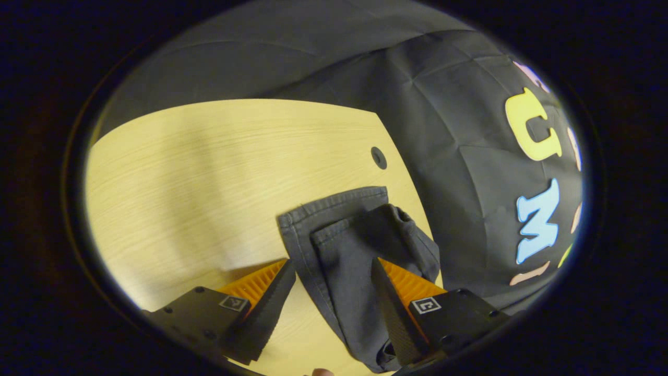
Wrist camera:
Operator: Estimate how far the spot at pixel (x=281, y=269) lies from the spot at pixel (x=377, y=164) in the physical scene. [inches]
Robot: About 12.8 in
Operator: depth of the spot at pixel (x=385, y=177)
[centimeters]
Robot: About 38.1 cm
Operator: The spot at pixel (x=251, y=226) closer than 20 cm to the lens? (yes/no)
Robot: Yes
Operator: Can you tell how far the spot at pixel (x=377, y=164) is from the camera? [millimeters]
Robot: About 375 mm
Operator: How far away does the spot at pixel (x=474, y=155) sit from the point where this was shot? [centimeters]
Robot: About 44.5 cm
